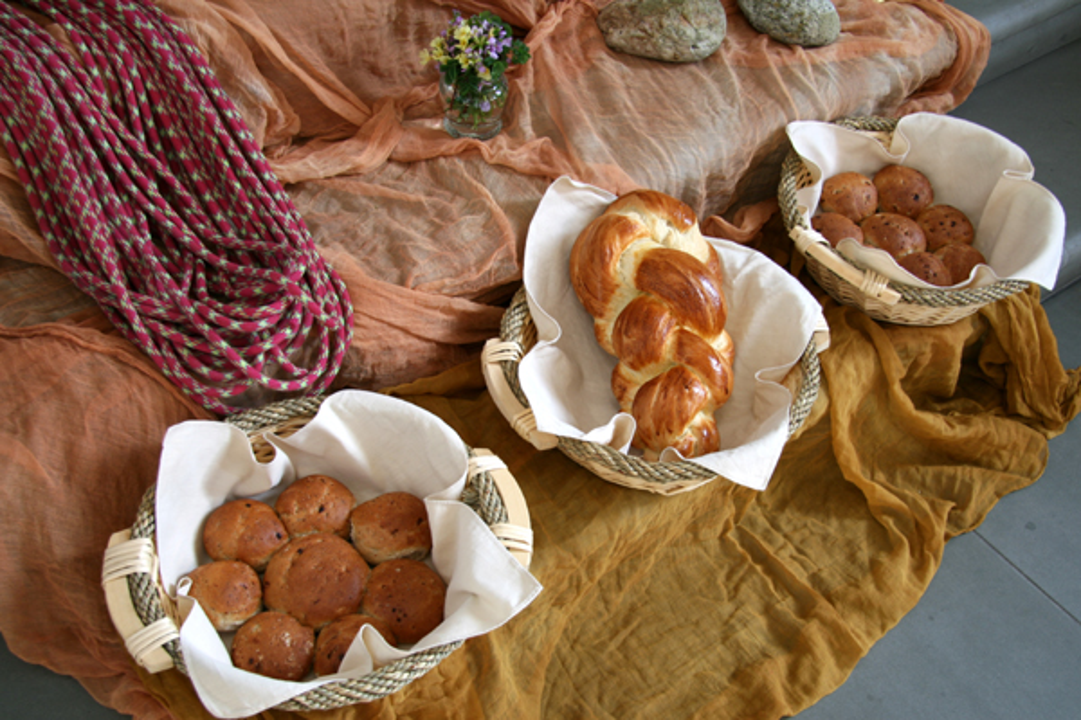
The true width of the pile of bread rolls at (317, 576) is 23.1 centimetres.
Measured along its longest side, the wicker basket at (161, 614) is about 38.6 centimetres.
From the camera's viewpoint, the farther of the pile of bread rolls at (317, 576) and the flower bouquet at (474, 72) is the flower bouquet.
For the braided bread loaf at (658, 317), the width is 15.2 centimetres.
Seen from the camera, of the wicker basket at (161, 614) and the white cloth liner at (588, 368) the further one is the white cloth liner.
